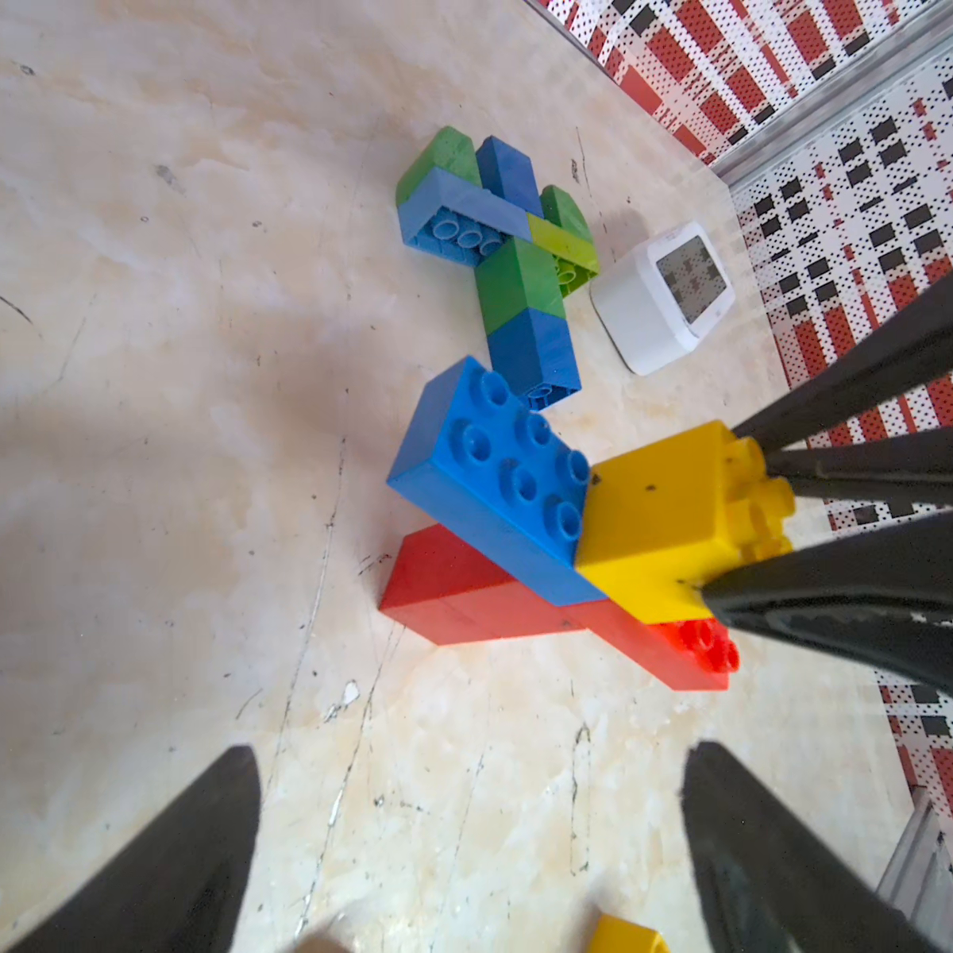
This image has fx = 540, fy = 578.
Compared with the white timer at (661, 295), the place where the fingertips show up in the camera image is lower.
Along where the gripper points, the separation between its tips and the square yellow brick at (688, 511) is 40 mm.
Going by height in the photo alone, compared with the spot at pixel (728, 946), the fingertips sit higher.
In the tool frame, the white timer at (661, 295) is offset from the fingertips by 125 mm right, 25 mm up and 298 mm forward.
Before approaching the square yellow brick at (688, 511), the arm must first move 48 mm right and 27 mm up.
